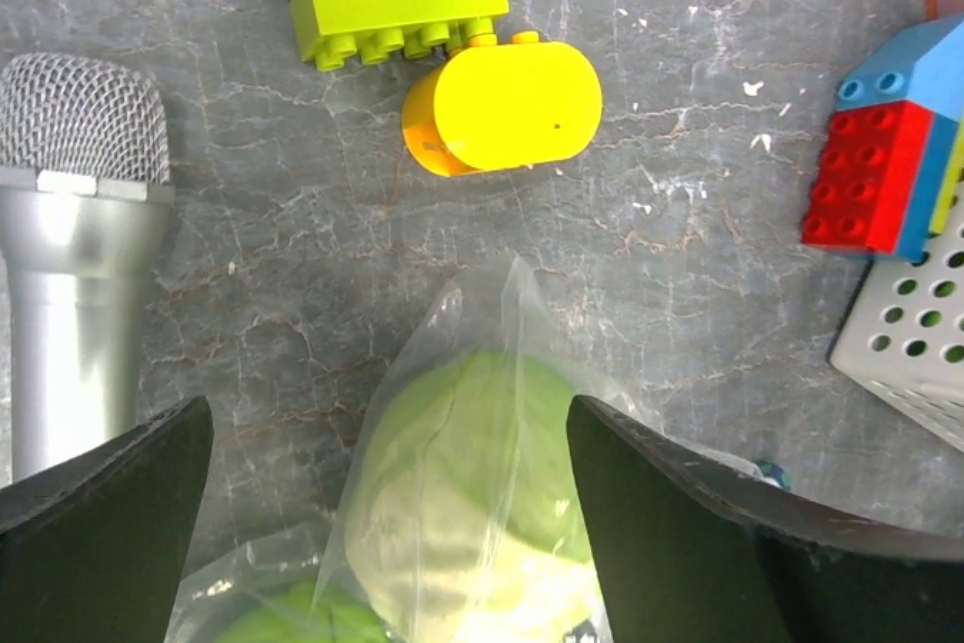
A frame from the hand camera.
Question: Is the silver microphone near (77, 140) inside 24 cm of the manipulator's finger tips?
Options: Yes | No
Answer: Yes

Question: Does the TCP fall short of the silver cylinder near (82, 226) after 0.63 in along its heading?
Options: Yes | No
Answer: Yes

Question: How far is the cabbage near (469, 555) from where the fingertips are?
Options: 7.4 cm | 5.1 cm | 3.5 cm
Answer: 5.1 cm

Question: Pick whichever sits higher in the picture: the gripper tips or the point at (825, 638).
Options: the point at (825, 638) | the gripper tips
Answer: the gripper tips

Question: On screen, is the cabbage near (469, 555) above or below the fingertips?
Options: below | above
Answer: below

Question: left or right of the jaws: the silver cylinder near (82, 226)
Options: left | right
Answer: left

